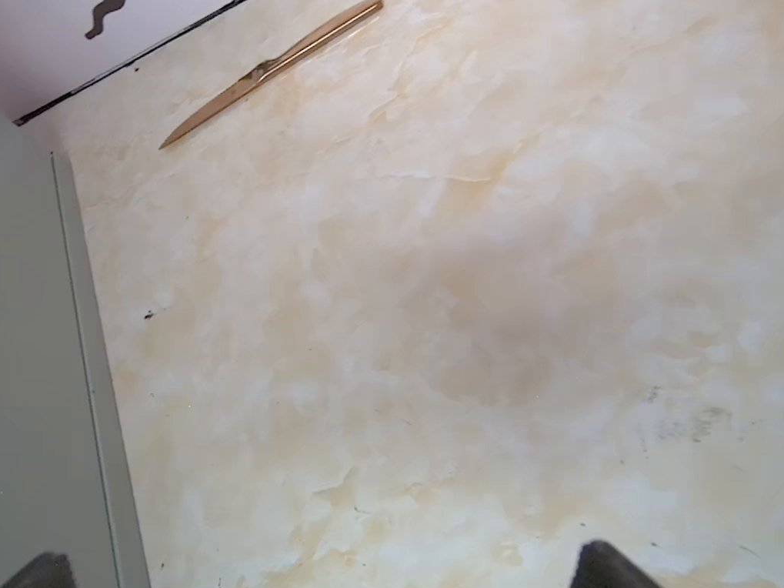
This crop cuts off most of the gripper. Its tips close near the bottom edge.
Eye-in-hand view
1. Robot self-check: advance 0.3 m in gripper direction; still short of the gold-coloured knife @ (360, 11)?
yes
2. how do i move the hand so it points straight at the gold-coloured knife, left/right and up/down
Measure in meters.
right: 0.036 m, up: 0.080 m
